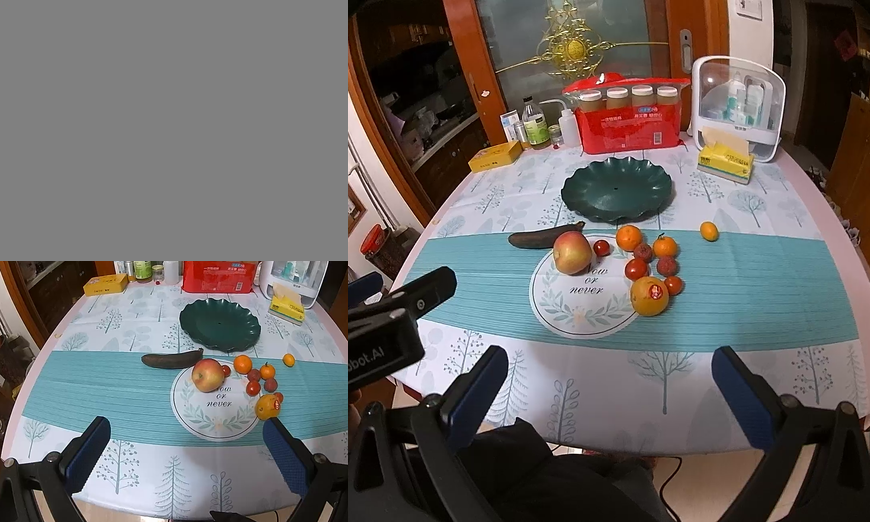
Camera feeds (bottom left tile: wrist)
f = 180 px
- Which is the far one, the apple @ [208, 375] or the red package @ [218, 276]?
- The red package
- Let's figure out how wide the apple @ [208, 375] is. Answer in millimetres.
- 67 millimeters
- What's the z-distance of the round printed mat @ [215, 423] from the camera (millimetres)?
- 342 millimeters
